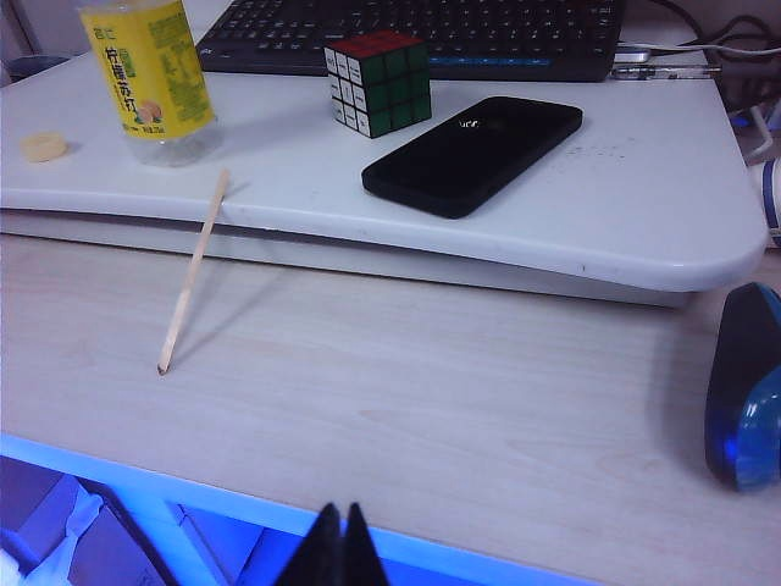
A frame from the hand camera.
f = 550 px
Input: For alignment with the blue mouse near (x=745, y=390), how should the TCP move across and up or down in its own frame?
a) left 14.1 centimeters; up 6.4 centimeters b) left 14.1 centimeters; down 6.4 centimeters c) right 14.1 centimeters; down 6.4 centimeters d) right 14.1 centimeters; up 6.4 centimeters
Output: c
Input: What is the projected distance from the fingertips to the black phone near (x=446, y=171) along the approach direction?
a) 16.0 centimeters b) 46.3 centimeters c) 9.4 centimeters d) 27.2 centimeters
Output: d
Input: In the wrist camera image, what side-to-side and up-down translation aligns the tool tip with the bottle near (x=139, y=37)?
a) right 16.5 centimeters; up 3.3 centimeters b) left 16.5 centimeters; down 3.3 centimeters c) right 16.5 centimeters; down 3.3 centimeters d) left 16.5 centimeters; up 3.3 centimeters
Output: d
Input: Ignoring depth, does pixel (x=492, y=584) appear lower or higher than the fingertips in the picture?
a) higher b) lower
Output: b
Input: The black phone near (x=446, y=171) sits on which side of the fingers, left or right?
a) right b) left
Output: a
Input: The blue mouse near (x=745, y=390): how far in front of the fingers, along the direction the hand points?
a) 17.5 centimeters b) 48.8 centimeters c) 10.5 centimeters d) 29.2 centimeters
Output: c
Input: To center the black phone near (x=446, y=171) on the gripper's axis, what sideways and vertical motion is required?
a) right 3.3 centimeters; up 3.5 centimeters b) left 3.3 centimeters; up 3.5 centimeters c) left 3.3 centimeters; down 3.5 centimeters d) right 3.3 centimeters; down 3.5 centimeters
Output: d
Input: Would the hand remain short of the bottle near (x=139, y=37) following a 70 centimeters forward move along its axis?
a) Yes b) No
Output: b
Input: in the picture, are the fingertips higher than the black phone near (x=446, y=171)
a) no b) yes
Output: a
